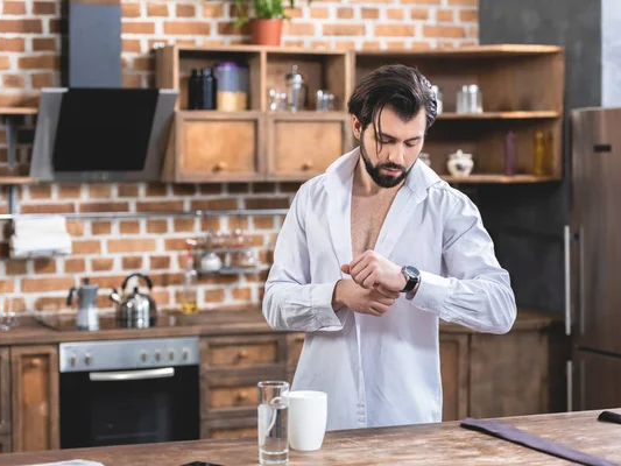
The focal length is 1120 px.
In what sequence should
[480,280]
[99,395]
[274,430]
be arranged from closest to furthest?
[274,430]
[480,280]
[99,395]

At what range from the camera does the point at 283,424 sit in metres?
2.32

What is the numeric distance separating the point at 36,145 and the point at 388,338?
2.66m

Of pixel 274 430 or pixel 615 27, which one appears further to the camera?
pixel 615 27

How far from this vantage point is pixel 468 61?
5.81m

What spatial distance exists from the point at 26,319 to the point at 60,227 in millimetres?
443

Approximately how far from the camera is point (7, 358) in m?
4.59

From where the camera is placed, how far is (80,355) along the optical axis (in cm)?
467

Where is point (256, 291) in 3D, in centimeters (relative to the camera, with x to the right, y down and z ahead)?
(-27, 29, 562)

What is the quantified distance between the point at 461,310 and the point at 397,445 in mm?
439

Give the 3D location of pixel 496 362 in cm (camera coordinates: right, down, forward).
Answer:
(86, 60, 520)

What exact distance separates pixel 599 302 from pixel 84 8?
262cm

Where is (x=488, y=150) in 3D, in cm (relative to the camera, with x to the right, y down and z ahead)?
(92, -43, 582)

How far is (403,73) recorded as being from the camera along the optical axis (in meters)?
2.86

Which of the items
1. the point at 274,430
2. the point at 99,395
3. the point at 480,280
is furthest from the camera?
the point at 99,395

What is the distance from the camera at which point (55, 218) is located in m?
5.16

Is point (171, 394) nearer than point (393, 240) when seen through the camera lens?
No

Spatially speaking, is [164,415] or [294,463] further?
[164,415]

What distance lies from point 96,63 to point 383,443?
3.00m

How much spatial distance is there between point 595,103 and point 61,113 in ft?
7.92

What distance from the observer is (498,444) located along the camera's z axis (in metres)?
2.54

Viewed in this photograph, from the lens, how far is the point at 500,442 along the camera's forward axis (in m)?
2.57

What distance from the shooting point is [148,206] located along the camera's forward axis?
17.9 feet
